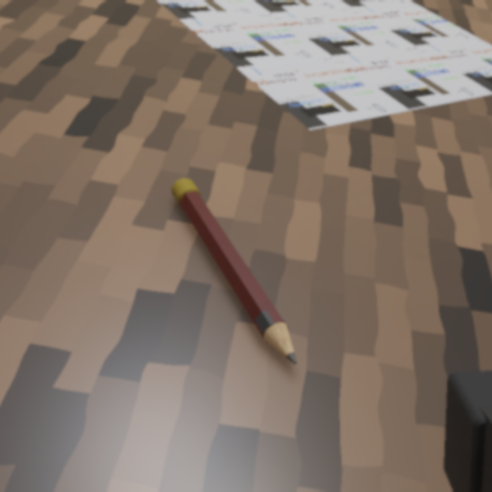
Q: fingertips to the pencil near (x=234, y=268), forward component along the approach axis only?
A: Approximately 4.4 inches
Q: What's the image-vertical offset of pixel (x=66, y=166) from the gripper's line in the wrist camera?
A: Up 0.9 inches
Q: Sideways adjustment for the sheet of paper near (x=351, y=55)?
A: Right 2.3 inches
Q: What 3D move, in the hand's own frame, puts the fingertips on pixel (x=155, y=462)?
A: Left 0.8 inches, then down 1.6 inches, then forward 2.0 inches
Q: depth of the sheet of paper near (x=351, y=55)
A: Approximately 15.9 inches
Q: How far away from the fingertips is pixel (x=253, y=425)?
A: Approximately 3.0 inches
